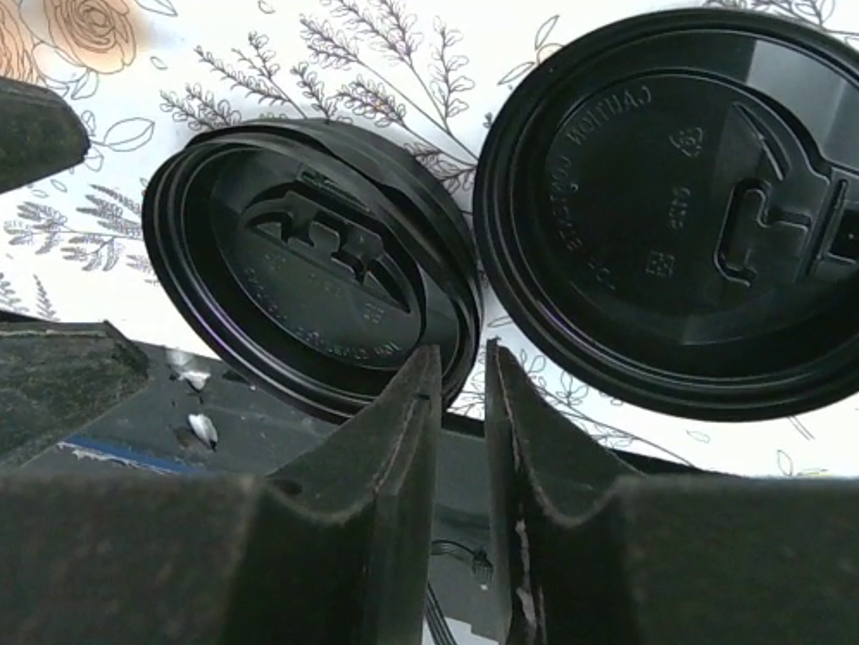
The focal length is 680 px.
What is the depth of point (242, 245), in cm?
18.6
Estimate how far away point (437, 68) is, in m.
0.15
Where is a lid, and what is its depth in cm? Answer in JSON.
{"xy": [718, 231], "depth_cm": 14.7}
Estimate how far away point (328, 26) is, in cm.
15.4
